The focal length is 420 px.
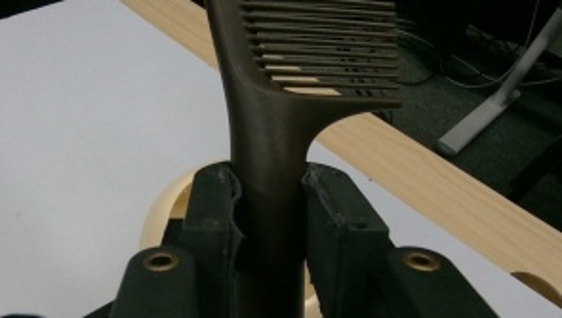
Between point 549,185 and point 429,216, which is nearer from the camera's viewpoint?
point 429,216

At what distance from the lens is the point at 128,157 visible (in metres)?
0.325

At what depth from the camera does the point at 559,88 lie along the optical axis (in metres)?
1.733

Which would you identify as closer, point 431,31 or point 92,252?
point 92,252

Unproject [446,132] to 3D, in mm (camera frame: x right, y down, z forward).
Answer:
(551, -88, 1466)

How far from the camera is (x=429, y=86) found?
64.43 inches

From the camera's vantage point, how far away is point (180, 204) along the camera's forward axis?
191mm

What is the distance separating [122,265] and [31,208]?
0.084 metres

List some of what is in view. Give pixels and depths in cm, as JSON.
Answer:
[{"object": "dark comb", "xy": [288, 79], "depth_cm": 8.4}]

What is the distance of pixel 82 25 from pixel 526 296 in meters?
0.473

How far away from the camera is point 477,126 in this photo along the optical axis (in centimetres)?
145.8

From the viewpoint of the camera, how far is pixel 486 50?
1.777 meters

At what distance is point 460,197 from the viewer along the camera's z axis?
0.385 metres

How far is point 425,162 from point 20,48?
414 millimetres

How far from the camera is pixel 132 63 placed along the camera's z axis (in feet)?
1.335

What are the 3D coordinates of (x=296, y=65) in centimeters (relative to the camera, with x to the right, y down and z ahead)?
(0.3, -1.9, 8.5)

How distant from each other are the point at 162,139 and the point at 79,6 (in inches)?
9.40
